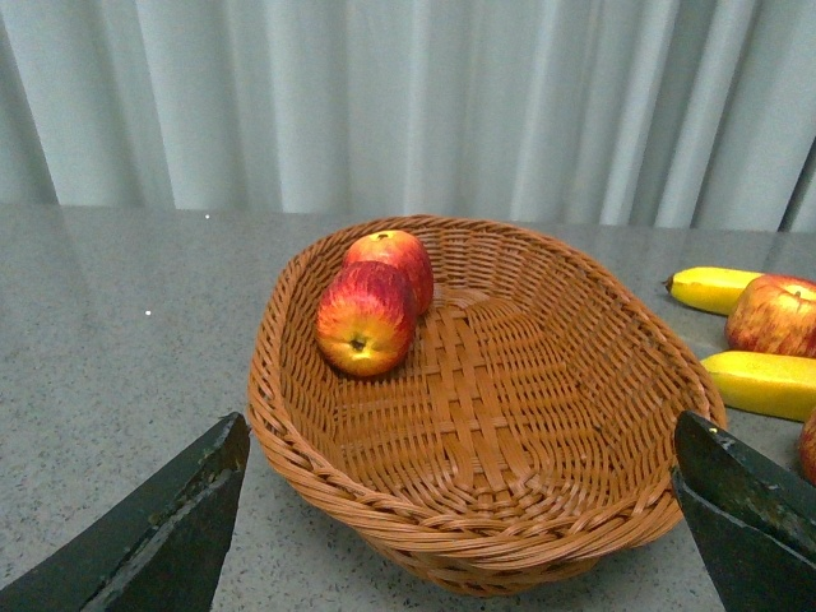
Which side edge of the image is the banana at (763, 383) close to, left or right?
right
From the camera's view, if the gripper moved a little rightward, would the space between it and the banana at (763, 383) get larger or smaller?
smaller
